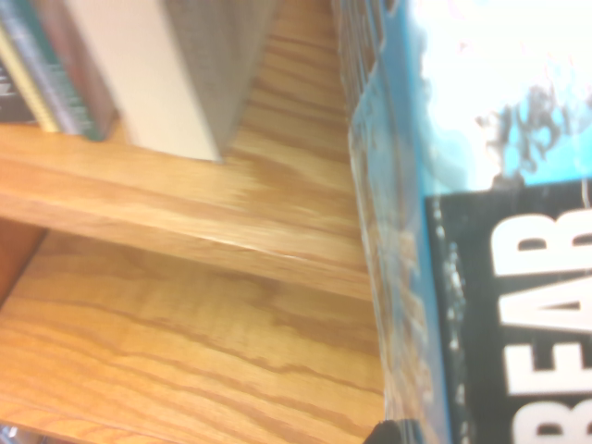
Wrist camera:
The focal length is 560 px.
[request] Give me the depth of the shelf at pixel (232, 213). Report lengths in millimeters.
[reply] 240 millimeters.
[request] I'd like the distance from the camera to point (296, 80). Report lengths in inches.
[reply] 11.8 inches.
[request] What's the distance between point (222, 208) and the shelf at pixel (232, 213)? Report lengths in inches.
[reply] 0.2 inches.
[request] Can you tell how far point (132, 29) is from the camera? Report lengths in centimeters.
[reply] 20.4 centimeters.
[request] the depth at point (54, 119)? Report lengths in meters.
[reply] 0.247 meters.
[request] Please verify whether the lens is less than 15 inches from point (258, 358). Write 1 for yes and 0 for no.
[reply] 0
